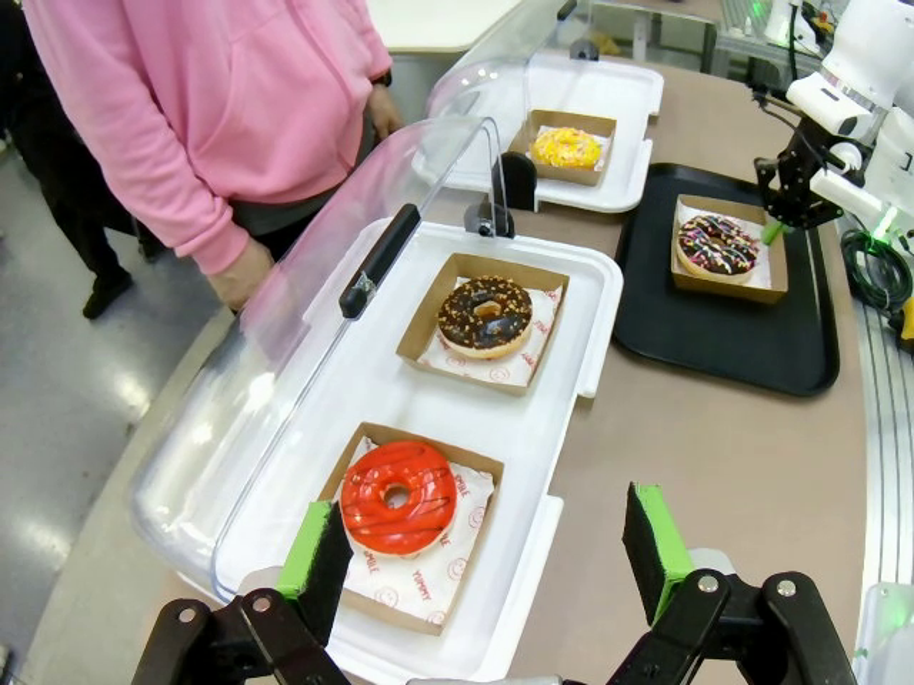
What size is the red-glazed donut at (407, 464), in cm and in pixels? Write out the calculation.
True size ≈ 9.1 cm
Opposite edges: (340, 498), (454, 498)
Size in the image = 454 - 340 = 114 px
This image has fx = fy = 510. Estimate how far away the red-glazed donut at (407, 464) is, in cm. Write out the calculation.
Distance from the camera = focal length · true size / size in the image = 510 · 9.1 / 114 = 40.7 cm
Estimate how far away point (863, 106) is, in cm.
33.2
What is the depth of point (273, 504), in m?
0.430
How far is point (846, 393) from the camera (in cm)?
43.3
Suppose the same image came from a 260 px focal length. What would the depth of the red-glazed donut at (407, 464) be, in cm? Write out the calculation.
Distance from the camera = focal length · true size / size in the image = 260 · 9.1 / 114 = 20.8 cm
